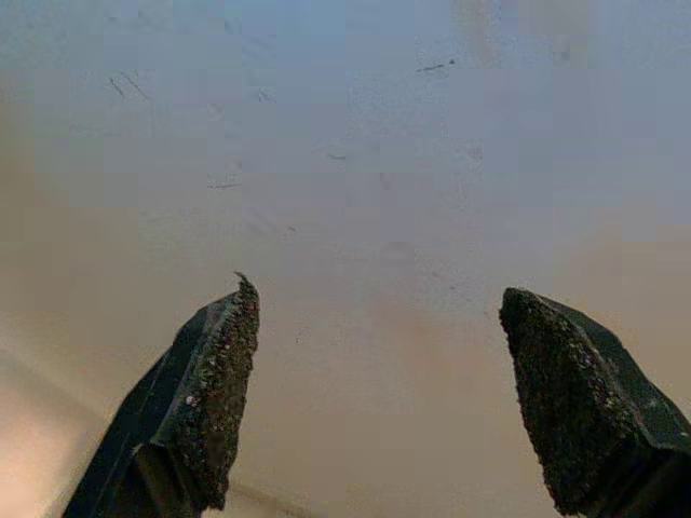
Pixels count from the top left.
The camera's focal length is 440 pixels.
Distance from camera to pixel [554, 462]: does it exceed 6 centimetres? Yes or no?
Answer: Yes
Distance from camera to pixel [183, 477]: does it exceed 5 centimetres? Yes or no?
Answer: Yes
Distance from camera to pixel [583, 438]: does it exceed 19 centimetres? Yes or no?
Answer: No
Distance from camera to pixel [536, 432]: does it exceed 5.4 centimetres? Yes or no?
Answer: Yes
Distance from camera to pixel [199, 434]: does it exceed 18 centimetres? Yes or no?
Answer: No
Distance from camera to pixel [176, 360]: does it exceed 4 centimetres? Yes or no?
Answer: Yes
